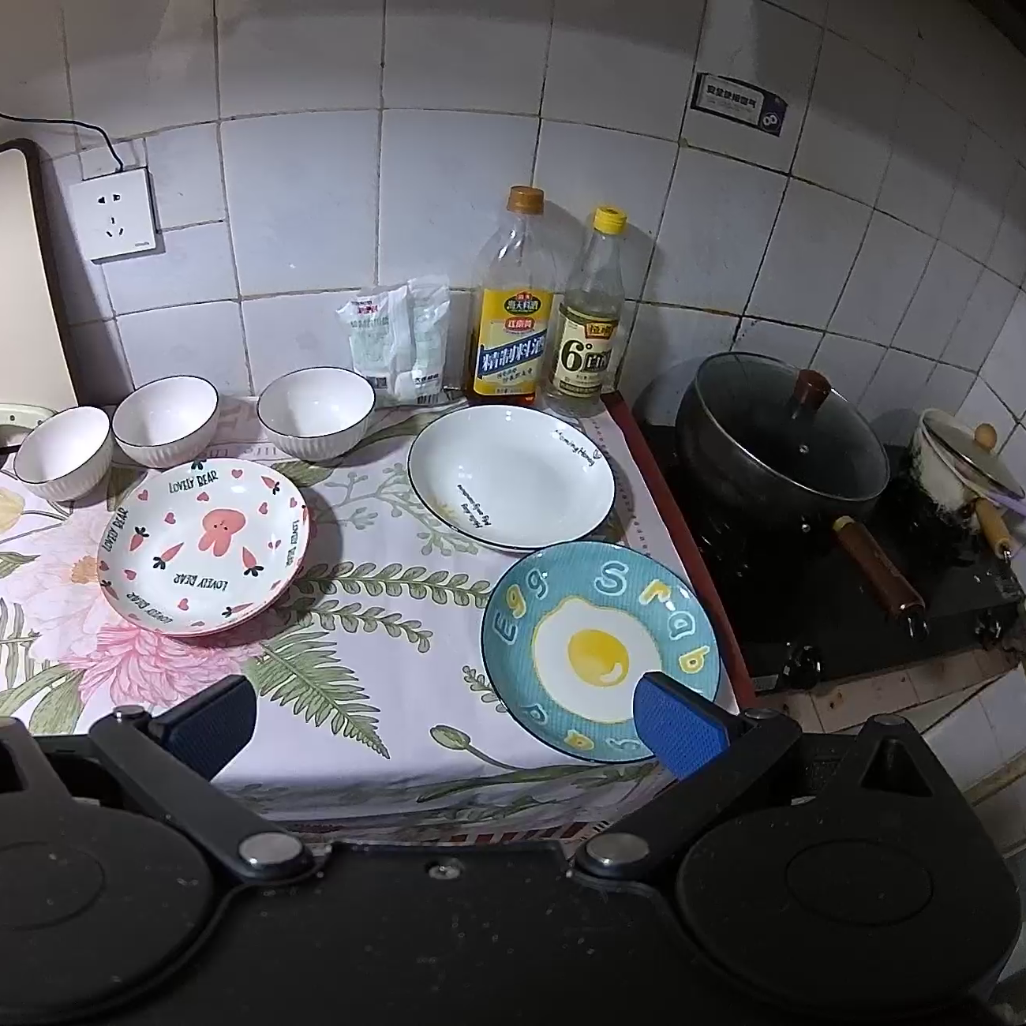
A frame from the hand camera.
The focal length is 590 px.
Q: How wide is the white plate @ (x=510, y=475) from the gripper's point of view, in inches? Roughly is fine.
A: 8 in
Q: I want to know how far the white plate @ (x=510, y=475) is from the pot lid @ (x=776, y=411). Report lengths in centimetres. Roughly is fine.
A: 30 cm
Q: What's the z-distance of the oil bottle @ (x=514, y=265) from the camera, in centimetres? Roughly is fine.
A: 53 cm
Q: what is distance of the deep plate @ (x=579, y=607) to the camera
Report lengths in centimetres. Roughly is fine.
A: 49 cm
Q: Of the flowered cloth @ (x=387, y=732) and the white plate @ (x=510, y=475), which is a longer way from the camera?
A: the white plate
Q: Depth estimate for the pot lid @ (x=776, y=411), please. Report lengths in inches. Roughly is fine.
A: 22 in
